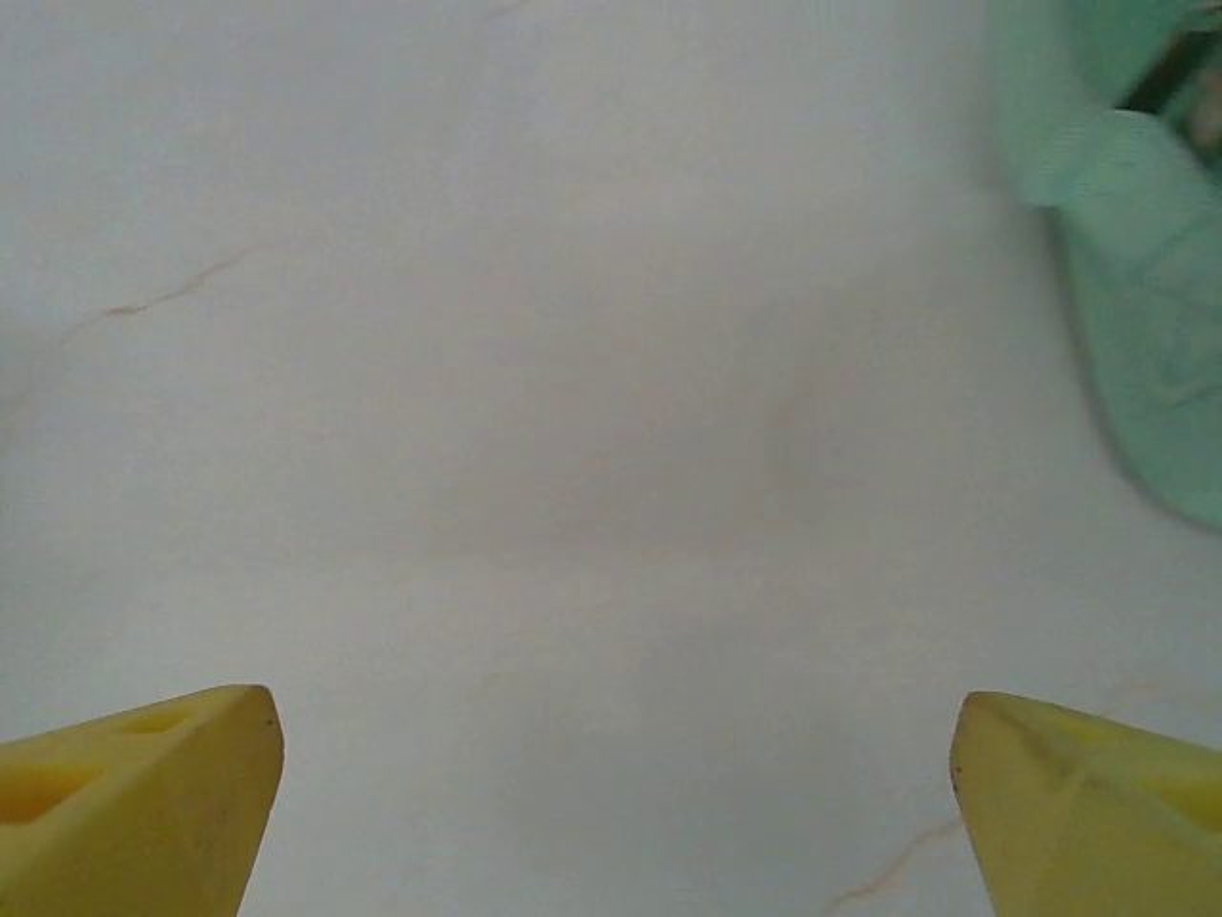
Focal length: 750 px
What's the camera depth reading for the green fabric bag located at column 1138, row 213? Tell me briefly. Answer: The depth is 16.2 cm.
